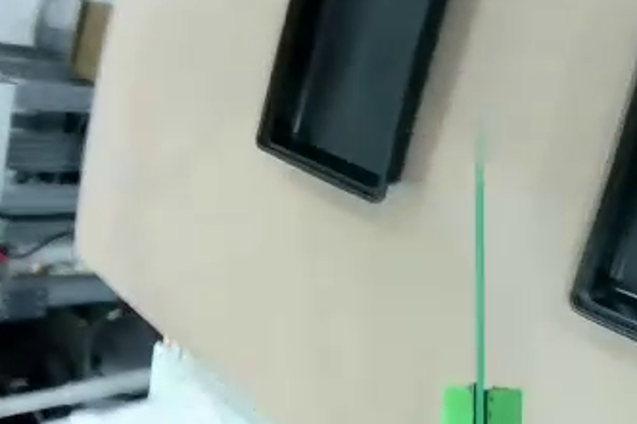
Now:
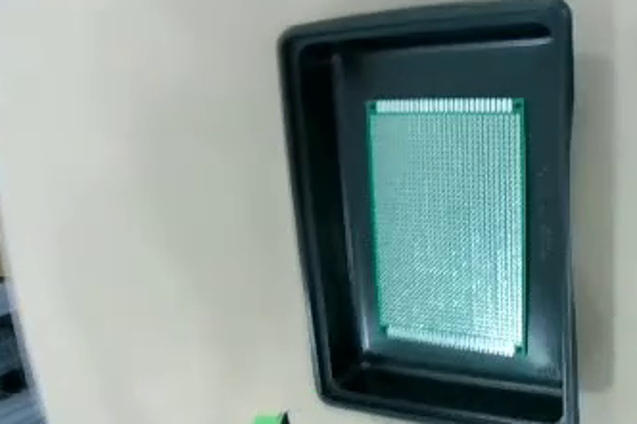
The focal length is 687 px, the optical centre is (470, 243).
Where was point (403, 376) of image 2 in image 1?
[310, 148]
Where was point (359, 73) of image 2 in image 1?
out of view
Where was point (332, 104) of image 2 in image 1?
out of view
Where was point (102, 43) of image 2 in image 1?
out of view
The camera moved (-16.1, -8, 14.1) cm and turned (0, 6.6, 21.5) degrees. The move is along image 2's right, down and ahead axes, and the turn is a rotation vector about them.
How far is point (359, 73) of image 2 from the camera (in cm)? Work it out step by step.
In image 1: out of view, so can't triangulate
Estimated depth ≈ 32.1 cm
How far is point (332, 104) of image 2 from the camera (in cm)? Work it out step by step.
In image 1: out of view, so can't triangulate
Estimated depth ≈ 32.7 cm
